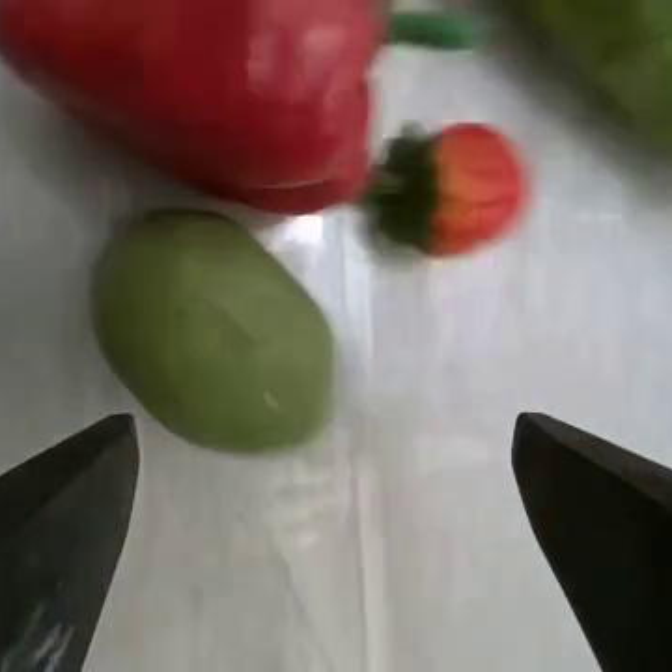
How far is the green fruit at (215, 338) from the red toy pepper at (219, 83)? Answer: 2.0 inches
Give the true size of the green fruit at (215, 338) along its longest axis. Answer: 2.5 inches
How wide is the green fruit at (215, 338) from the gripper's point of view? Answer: 1.8 inches
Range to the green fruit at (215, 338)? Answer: 5.1 inches
